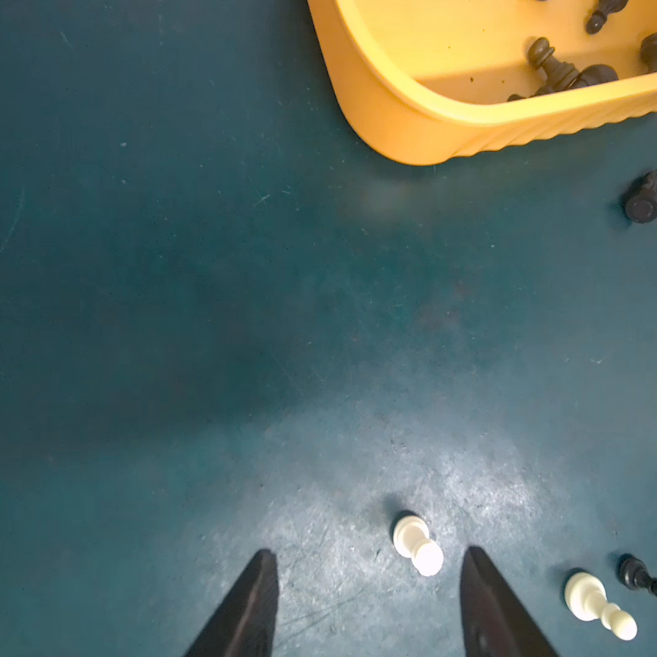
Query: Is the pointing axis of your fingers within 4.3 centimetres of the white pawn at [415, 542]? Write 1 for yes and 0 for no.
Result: 0
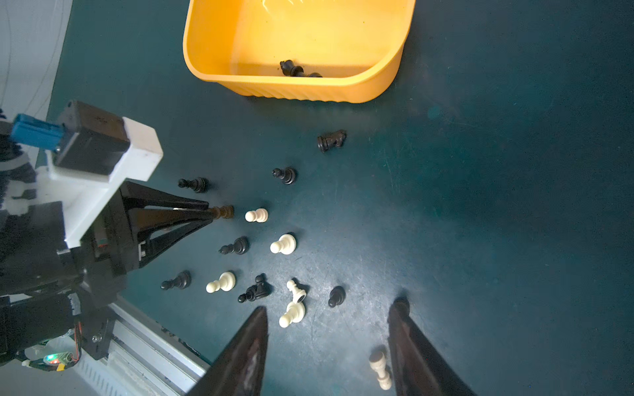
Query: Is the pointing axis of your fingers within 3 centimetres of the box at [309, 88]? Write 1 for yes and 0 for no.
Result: 0
